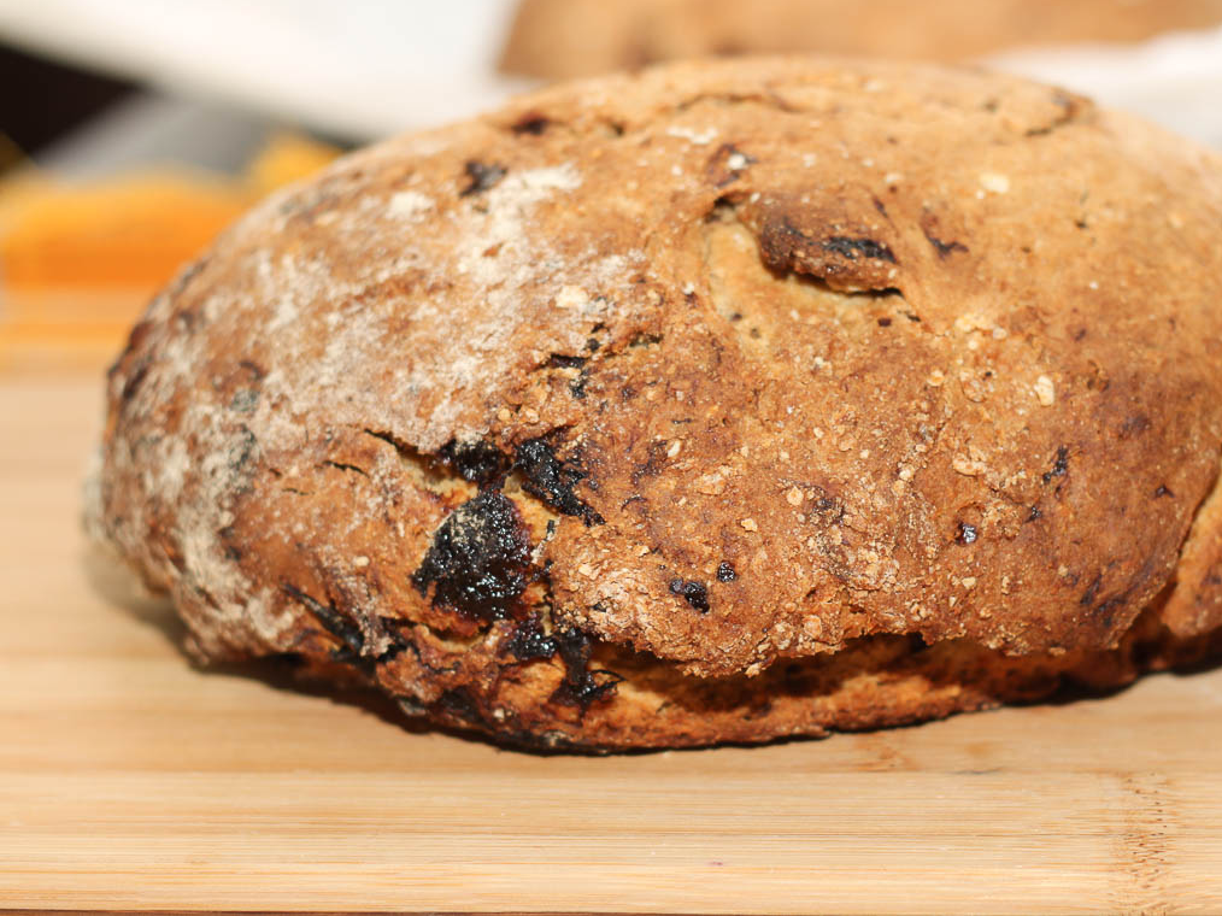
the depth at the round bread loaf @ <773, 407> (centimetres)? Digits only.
35.0
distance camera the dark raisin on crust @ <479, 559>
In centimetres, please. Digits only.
35.1
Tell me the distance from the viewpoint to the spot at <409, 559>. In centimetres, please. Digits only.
35.4
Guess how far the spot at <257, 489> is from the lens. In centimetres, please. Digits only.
36.3
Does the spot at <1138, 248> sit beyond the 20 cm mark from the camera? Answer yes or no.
Yes.
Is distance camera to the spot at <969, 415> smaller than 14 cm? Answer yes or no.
No.
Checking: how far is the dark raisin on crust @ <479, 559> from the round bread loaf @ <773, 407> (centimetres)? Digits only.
5.1
